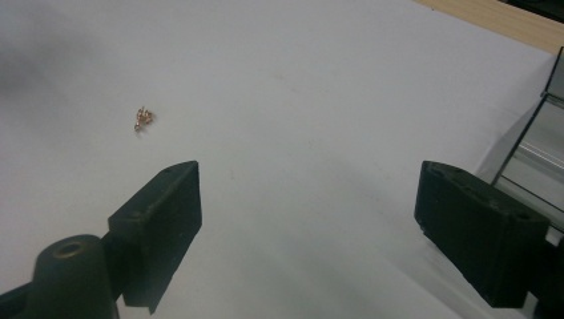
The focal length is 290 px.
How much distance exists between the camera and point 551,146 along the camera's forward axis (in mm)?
208

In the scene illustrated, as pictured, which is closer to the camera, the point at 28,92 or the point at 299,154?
the point at 299,154

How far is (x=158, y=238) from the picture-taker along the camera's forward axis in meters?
0.070

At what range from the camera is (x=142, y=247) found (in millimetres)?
64

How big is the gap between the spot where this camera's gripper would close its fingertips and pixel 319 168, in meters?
0.099

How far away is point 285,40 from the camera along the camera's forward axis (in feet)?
0.936

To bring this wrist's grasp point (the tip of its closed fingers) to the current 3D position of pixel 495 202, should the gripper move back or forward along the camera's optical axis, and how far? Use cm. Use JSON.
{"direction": "back", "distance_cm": 4.3}

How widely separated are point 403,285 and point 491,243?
0.115m

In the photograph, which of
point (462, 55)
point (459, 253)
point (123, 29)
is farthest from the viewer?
point (123, 29)

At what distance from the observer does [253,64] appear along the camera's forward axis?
0.880 feet

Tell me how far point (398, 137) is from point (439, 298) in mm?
112

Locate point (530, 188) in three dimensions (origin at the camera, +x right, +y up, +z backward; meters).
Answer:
(0.168, -0.020, -0.194)

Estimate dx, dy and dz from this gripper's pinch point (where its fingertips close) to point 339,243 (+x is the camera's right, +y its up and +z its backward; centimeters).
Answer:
(2.8, -4.7, -6.9)

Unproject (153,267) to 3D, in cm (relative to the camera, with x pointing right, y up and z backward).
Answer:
(-3.0, -2.6, -6.8)

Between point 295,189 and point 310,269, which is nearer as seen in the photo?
point 310,269

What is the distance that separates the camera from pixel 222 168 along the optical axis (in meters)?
0.212

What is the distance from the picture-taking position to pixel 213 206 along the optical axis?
7.71 inches

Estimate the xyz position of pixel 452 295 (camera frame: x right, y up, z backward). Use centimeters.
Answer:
(9.8, -7.8, -16.4)

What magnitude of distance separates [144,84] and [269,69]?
11.3 cm

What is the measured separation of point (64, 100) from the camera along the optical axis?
0.251 m

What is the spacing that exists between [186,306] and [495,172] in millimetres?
222

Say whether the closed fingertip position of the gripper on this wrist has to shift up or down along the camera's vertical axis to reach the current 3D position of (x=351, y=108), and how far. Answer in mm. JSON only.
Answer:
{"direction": "up", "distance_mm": 48}

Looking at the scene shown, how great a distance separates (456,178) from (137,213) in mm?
84

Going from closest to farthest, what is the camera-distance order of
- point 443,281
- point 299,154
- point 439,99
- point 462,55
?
point 443,281 → point 299,154 → point 439,99 → point 462,55

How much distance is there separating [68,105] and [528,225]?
30.7cm

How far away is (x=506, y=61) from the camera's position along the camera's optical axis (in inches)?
10.30

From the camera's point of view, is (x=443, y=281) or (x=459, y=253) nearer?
(x=459, y=253)
